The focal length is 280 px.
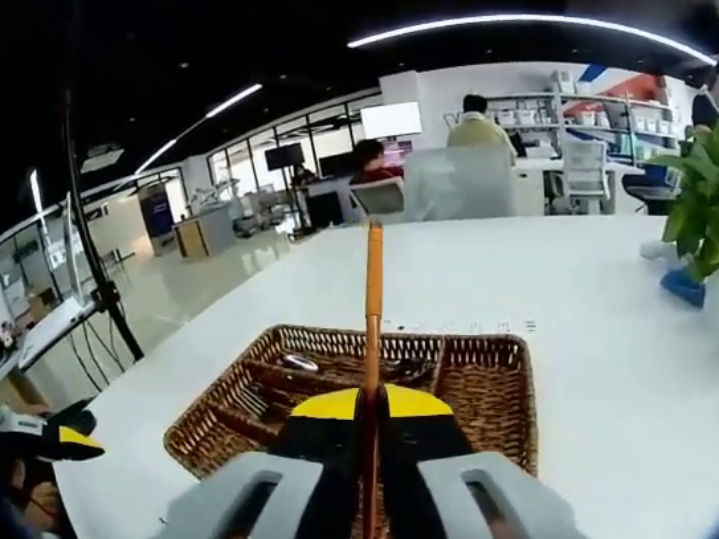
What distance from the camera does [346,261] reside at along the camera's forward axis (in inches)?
29.59

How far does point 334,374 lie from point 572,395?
30.0cm

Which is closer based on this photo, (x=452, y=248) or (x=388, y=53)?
(x=452, y=248)

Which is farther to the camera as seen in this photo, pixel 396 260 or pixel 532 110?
pixel 532 110

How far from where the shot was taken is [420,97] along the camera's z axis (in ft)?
13.281

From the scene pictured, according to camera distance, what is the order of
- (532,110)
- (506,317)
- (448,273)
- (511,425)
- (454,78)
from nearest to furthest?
(511,425), (506,317), (448,273), (532,110), (454,78)

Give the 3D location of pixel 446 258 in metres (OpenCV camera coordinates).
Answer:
(0.205, -0.025, 0.636)

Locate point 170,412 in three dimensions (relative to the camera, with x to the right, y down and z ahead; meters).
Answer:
(-0.290, 0.219, 0.314)

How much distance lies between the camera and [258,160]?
513.4 cm

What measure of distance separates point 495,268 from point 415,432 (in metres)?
0.537

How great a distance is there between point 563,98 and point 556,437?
185.03 inches

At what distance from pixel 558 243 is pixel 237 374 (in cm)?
73.8

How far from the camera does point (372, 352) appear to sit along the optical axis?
12.7 cm

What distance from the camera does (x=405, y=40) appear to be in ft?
9.886

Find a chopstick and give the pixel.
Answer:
(374, 301)

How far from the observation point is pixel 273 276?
0.753 meters

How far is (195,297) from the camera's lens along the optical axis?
2.818 m

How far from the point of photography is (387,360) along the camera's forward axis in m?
0.348
